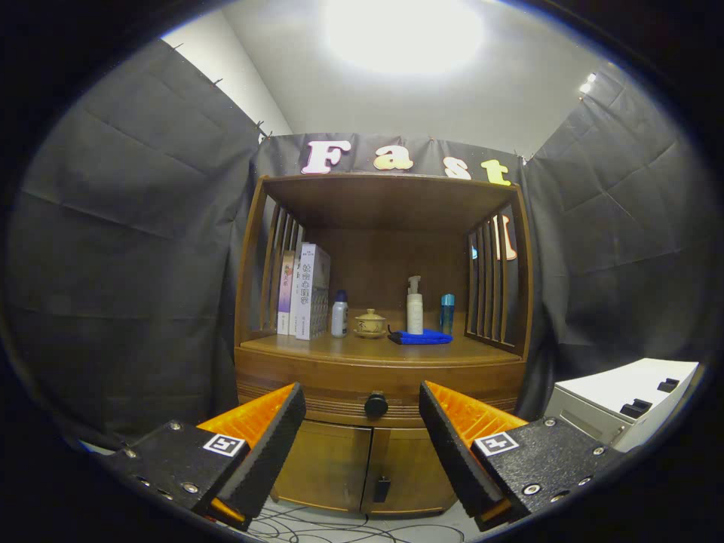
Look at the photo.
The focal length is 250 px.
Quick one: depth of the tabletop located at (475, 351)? 17.5 in
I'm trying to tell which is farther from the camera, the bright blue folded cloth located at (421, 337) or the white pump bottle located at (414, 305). the white pump bottle
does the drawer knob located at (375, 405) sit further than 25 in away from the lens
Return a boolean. false
